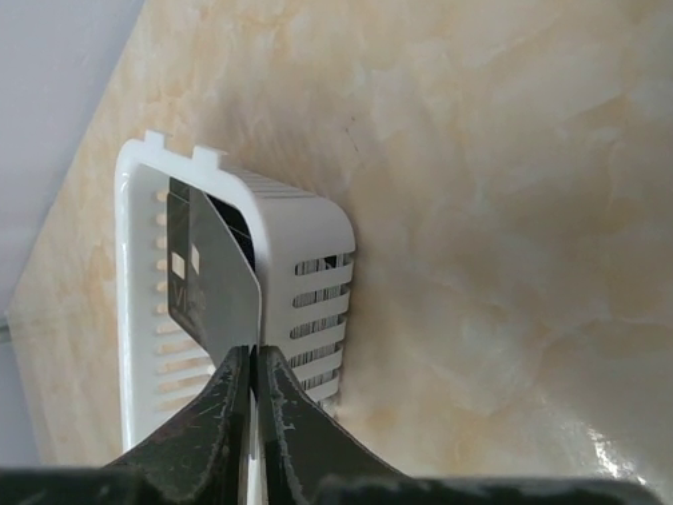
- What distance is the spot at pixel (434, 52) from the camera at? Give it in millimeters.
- 147 mm.
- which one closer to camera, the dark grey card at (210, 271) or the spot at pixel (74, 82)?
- The dark grey card at (210, 271).
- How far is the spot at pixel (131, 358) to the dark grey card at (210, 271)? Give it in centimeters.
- 7.4 cm.
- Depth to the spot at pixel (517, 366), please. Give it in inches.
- 5.5 in.
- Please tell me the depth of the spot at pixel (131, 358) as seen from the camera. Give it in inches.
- 9.4 in.
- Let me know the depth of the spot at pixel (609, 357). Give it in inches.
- 4.9 in.
